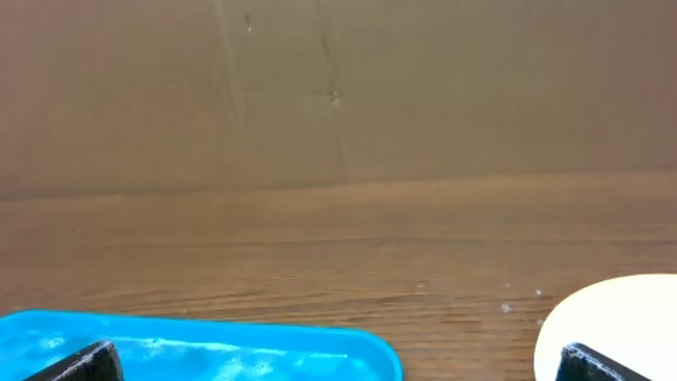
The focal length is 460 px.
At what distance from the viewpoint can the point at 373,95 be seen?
1.949 feet

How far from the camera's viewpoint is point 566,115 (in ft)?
1.792

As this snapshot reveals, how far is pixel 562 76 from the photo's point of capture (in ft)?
1.738

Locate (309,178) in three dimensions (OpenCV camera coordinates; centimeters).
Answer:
(-4.3, -1.7, 66.7)

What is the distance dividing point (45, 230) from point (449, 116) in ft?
1.964

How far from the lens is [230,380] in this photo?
334 millimetres

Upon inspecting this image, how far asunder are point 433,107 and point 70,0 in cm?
52.7

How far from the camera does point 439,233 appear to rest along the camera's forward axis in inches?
19.16

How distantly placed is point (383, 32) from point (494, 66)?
0.139 m

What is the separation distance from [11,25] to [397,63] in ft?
1.906

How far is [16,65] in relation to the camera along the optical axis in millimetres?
708

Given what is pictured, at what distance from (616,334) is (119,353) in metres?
0.380

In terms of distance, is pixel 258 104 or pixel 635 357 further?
pixel 258 104

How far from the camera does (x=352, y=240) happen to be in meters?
0.503

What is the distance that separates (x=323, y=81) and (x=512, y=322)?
385 mm

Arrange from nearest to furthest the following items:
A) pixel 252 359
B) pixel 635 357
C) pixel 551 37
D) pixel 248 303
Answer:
1. pixel 635 357
2. pixel 252 359
3. pixel 248 303
4. pixel 551 37

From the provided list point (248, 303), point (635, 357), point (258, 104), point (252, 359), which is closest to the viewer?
point (635, 357)

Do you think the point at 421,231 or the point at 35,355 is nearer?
the point at 35,355

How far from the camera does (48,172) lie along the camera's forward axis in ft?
2.586

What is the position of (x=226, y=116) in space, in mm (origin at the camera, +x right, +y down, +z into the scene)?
(-161, -106, 657)

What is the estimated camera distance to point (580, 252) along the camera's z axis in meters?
0.417

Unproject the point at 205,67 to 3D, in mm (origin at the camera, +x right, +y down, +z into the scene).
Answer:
(-185, -170, 633)

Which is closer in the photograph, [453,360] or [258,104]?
[453,360]
